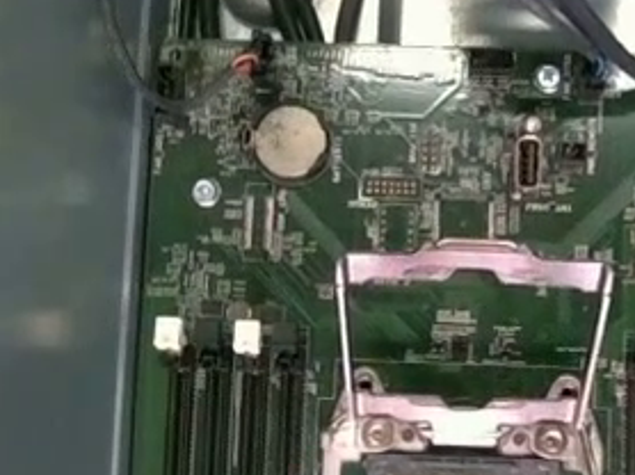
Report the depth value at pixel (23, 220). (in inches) 7.7 in
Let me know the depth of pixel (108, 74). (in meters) 0.239 m
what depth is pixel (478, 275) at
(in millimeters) 246 mm
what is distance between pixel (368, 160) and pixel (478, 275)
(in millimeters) 44 mm
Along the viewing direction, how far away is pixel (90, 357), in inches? 9.1 in
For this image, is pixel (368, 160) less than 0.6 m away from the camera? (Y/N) Y
